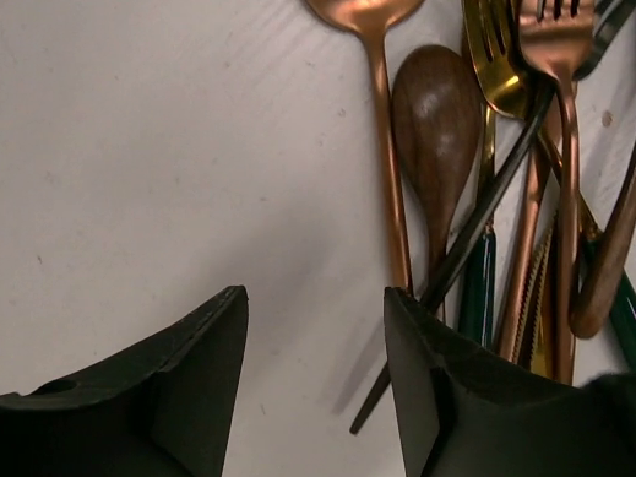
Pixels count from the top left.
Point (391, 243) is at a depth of 184 millimetres.
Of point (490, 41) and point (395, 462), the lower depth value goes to point (490, 41).
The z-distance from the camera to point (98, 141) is 178 millimetres.
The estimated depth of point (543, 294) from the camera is 183 millimetres.
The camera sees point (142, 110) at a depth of 175 millimetres.
